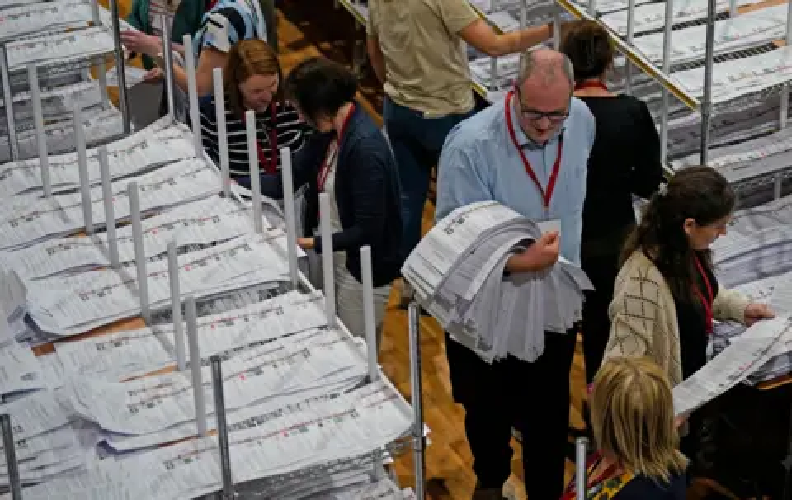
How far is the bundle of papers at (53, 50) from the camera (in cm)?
503.9
